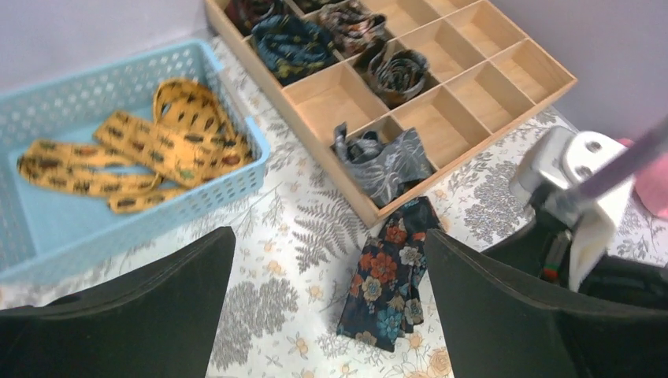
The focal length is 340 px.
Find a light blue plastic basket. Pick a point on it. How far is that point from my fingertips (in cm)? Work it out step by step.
Where the fingertips would meet: pixel (330, 235), depth ≈ 14.9 cm
Light blue plastic basket: pixel (63, 232), depth ≈ 39.7 cm
Forward = object depth − fingertip depth = 39.7 − 14.9 = 24.8 cm
Right of the fingertips ≈ -32.1 cm
Down from the fingertips ≈ 2.9 cm
Total distance = √(forward² + right² + down²) = √(24.8² + (-32.1)² + 2.9²) = 40.7 cm
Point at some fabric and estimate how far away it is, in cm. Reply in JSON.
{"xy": [381, 315], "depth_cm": 35.5}
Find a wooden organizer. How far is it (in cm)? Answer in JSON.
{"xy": [497, 80], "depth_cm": 55.8}
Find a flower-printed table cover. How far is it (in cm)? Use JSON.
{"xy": [302, 234], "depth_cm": 43.9}
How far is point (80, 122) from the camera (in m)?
0.441
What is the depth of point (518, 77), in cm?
60.6
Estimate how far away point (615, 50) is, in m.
0.533
